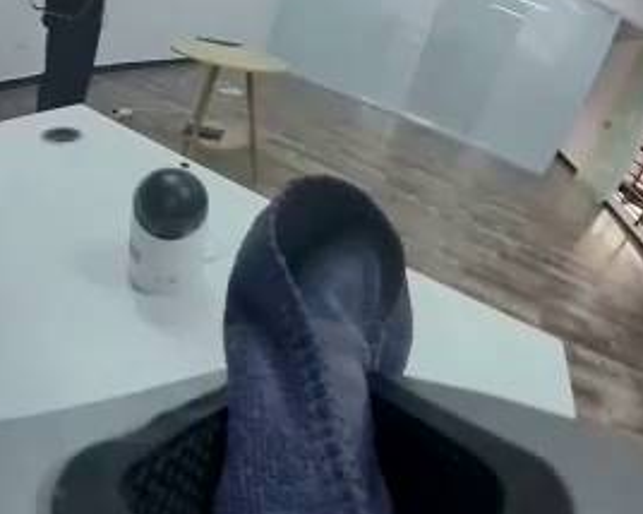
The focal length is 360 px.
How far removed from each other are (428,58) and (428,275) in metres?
3.338

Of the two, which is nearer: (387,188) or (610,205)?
(387,188)

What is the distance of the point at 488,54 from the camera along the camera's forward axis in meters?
3.614

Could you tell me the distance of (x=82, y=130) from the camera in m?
0.493

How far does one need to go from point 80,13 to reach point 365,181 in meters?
1.875

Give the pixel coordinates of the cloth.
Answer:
(308, 407)

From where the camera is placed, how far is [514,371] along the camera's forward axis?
0.368 metres

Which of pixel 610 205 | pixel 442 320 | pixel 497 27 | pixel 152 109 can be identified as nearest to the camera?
pixel 442 320

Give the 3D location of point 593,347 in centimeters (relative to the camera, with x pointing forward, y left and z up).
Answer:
(164.8, -139.6, -50.7)

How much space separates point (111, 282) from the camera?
1.014 feet

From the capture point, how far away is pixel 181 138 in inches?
84.11

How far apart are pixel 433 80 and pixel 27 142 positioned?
4.435 m

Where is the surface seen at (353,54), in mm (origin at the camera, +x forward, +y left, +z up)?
(4107, -421, 2533)

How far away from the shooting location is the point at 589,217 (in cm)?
336.9

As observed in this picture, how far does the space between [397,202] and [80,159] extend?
2.007 metres

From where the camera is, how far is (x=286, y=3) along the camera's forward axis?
158.13 inches

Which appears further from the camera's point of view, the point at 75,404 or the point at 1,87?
the point at 1,87

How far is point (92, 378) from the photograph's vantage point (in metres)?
0.240
